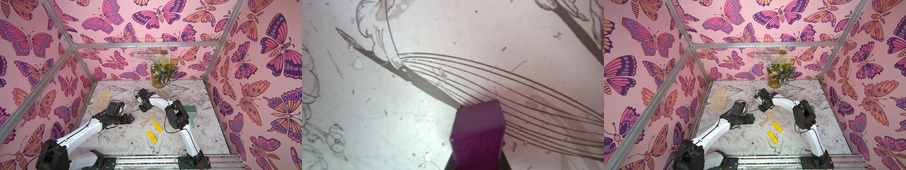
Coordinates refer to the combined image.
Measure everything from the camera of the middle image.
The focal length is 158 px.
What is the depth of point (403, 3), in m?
0.09
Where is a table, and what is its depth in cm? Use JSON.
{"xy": [426, 48], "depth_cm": 9.6}
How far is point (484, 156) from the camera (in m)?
0.07
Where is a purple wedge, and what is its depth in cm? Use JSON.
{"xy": [478, 136], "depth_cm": 6.9}
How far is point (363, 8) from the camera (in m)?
0.10
